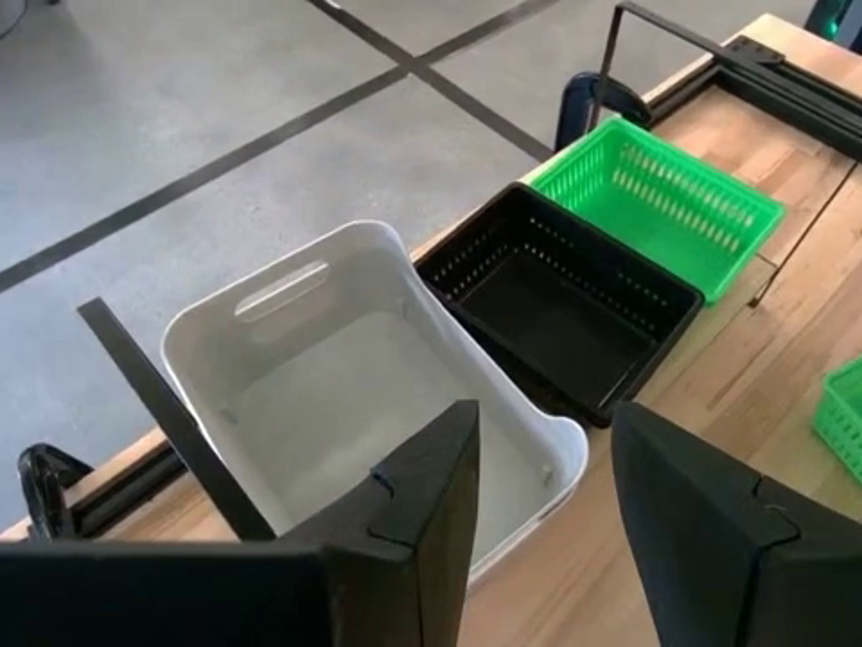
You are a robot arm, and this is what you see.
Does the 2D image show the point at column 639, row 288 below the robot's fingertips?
No.
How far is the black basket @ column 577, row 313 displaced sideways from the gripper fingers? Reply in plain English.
48 millimetres to the right to line up with the black basket.
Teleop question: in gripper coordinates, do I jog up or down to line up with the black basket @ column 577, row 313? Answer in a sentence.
In the end effector's frame, the vertical direction toward the black basket @ column 577, row 313 is down.
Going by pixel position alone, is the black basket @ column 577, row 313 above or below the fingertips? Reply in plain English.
In the image, the black basket @ column 577, row 313 is above the fingertips.
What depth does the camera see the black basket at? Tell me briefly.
Estimated at 472 millimetres.
